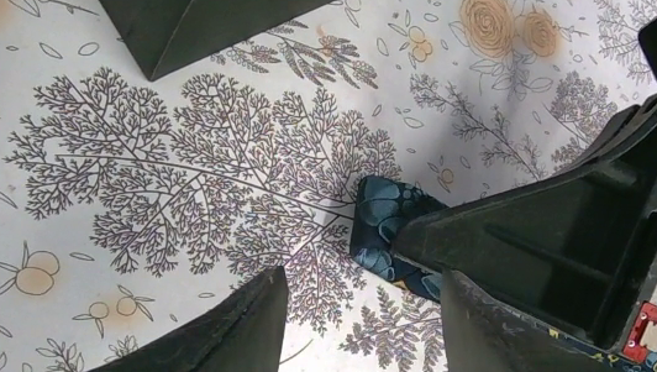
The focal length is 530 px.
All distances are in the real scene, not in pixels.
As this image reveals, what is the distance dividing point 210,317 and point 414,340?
0.520ft

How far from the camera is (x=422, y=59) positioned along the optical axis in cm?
26.7

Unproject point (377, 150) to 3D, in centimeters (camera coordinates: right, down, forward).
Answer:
(2.3, -1.6, 24.9)

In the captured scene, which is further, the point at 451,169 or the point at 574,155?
the point at 574,155

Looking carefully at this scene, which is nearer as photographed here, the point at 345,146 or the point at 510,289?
the point at 510,289

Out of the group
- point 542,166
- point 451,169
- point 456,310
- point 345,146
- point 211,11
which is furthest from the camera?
point 542,166

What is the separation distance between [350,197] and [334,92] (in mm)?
48

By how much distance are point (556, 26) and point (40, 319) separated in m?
0.305

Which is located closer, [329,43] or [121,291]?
[121,291]

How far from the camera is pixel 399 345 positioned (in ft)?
0.789

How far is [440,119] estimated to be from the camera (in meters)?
0.268

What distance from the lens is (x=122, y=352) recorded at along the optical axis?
7.55 inches

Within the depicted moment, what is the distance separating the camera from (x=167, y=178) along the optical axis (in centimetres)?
20.6

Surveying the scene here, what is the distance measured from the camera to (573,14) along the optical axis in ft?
1.065

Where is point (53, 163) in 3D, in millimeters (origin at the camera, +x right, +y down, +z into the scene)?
(-94, -7, 191)

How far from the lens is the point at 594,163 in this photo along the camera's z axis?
18.9 centimetres

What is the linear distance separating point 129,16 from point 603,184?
179 mm

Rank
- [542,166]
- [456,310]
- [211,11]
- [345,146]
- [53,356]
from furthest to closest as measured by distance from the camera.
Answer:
[542,166]
[345,146]
[53,356]
[211,11]
[456,310]

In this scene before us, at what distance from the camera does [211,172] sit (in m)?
0.214

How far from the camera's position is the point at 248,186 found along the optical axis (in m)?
0.220

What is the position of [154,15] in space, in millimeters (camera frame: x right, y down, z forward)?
(-52, -51, 167)

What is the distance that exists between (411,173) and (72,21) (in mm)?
153

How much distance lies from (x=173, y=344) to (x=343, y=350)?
5.80 inches
